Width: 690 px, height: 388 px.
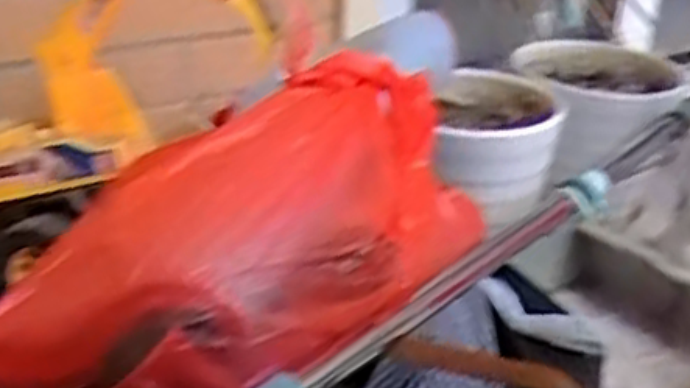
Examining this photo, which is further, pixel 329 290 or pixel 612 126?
pixel 612 126

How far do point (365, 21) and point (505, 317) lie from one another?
1.465 feet

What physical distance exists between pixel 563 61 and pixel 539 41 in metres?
0.063

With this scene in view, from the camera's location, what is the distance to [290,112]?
646mm

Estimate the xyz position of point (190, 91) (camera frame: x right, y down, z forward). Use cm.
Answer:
(-16.3, -10.9, 102.2)

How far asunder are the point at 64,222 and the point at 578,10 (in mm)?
1020

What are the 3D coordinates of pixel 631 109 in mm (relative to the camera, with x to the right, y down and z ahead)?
(363, -106, 1239)

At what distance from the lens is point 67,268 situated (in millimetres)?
539

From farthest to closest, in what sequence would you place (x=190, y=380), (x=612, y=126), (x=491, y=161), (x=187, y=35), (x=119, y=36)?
(x=612, y=126) > (x=491, y=161) > (x=187, y=35) > (x=119, y=36) > (x=190, y=380)

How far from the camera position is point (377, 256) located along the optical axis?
0.564 metres

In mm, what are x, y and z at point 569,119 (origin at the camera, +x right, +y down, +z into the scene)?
(263, -87, 1143)

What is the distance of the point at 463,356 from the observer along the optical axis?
23.54 inches

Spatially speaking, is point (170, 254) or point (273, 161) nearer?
point (170, 254)

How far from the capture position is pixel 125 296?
482 millimetres

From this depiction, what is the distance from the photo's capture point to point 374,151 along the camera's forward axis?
658 millimetres

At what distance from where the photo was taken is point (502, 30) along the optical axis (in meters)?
1.381

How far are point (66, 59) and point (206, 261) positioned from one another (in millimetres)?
382

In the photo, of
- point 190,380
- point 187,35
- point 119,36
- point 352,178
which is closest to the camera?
point 190,380

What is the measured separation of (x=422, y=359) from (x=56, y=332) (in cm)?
21.9

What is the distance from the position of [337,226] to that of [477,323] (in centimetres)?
28.5

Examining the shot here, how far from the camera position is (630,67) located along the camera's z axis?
1.390 metres

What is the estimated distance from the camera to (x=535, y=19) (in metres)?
1.444

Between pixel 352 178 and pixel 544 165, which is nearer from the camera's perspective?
pixel 352 178
